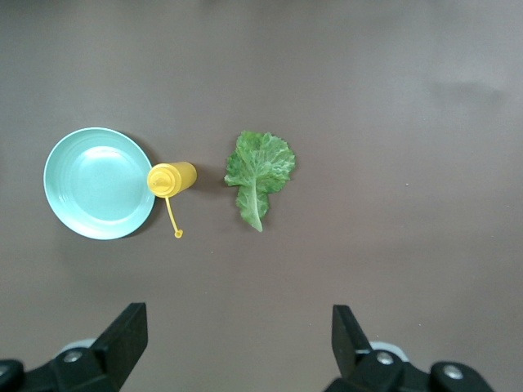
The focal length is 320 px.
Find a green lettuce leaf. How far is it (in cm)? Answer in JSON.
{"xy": [260, 165], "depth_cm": 55.0}
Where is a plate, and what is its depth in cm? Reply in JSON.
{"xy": [96, 169], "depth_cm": 56.8}
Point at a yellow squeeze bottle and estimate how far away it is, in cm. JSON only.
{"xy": [167, 179], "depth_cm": 42.4}
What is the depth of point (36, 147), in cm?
56.9
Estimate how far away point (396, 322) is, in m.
0.617
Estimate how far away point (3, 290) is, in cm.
61.2
